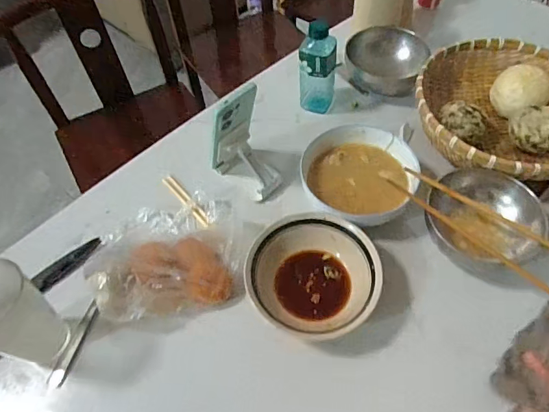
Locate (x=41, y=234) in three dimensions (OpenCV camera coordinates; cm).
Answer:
(-34.4, 4.2, 64.2)

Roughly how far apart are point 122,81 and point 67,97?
38.4cm

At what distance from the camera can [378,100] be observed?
0.784m

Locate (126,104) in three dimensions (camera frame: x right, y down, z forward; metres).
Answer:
(-0.463, -0.317, 1.345)

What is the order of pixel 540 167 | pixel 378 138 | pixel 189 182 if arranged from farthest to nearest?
1. pixel 189 182
2. pixel 378 138
3. pixel 540 167

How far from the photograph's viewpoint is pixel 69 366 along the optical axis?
0.529 metres

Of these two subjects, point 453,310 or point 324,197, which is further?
point 324,197

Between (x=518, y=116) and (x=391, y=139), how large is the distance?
0.739ft

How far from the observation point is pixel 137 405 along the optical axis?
0.513 metres

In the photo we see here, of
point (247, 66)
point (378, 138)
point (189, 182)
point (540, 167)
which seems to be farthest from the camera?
point (247, 66)

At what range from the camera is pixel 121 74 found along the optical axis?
1299 millimetres

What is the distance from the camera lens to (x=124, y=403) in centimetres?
51.3

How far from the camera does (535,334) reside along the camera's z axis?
50.0 cm

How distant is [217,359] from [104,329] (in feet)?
0.490

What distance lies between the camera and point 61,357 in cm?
52.9

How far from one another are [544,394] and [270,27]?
1.461 metres

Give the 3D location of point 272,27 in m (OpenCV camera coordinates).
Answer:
(-0.006, -0.668, 1.576)

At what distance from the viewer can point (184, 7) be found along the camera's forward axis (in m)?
1.402

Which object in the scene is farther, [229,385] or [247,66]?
[247,66]

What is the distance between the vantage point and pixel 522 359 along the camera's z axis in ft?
1.585

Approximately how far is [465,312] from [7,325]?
58.4 cm

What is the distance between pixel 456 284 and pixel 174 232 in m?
0.412

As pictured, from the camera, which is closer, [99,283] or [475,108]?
[99,283]
